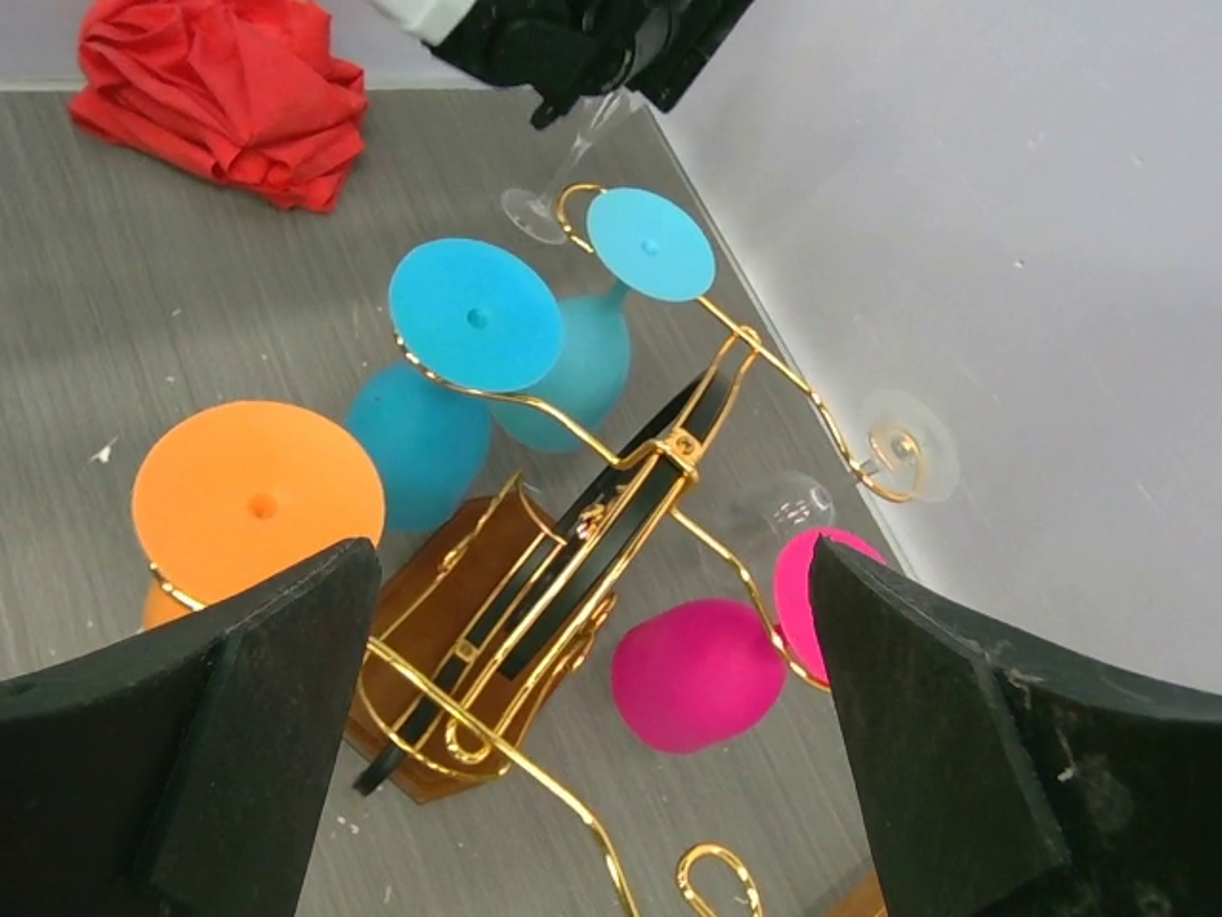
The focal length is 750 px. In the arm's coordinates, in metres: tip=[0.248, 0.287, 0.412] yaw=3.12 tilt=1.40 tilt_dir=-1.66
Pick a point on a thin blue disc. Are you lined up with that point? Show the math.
Thin blue disc: pixel (472, 310)
Going straight down, the gripper lands at: (444, 688)
Error right in the image ≈ -0.005 m, after correcting for the viewing angle (in raw pixels, the point is right of the landing spot)
Error up in the image ≈ 0.160 m
Image right, in the arm's axes = (cos(yaw), sin(yaw)) = (cos(3.12), sin(3.12)) = (-1.000, 0.022)
Image up, in the arm's axes = (-sin(yaw), cos(yaw)) = (-0.022, -1.000)
Move = error right × image right + error up × image up = -0.005 × (-1.000, 0.022) + 0.160 × (-0.022, -1.000) = (0.001, -0.160) m
Goal = tip + move = (0.248, 0.287) + (0.001, -0.160) = (0.249, 0.127) m
Length of the move = √(0.001² + (-0.160)²) = 0.160 m
Lined up (within 0.02 m)? 0.160 ≥ 0.02, so no
